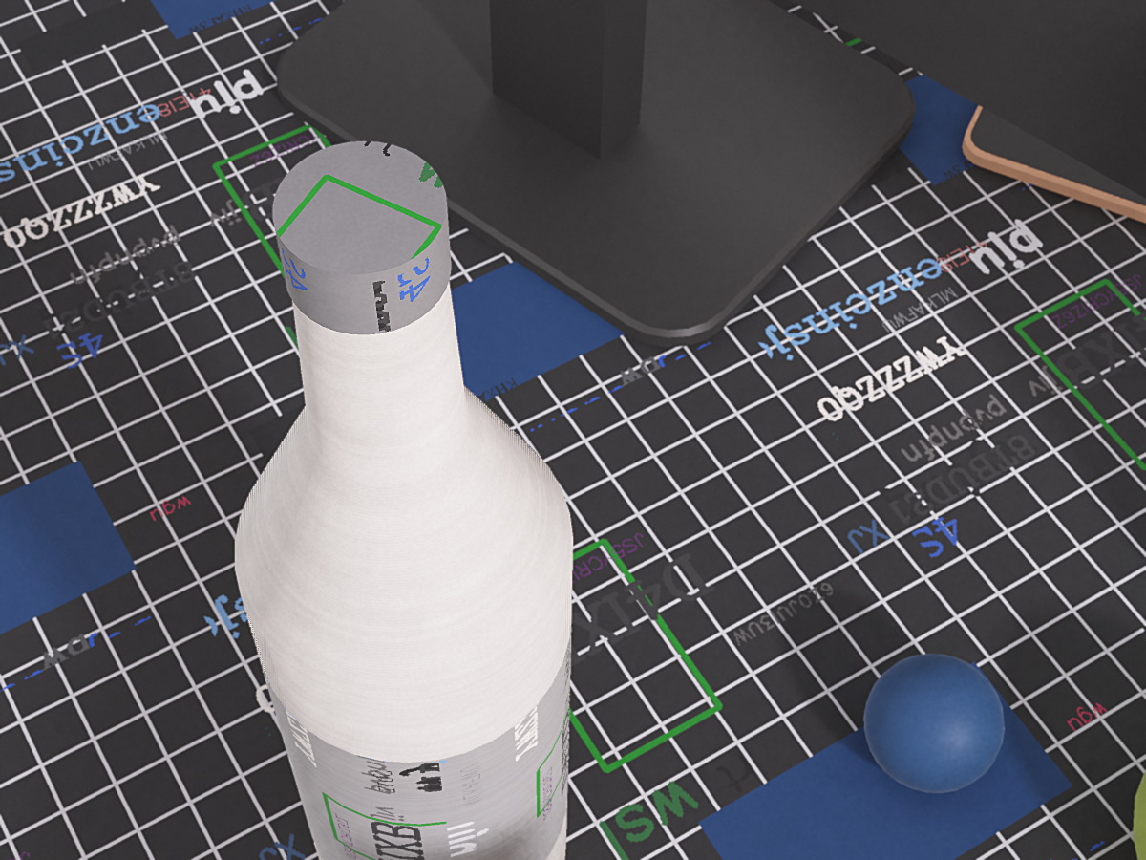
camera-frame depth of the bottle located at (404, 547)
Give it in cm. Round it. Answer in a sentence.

The bottle located at (404, 547) sits about 37 cm away.

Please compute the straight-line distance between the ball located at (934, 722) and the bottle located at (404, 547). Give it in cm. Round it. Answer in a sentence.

They're about 24 cm apart.

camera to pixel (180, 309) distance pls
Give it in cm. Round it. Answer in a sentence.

It's roughly 68 cm from the lens.

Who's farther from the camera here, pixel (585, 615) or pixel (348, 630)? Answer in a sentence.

Pixel (585, 615) is further away.

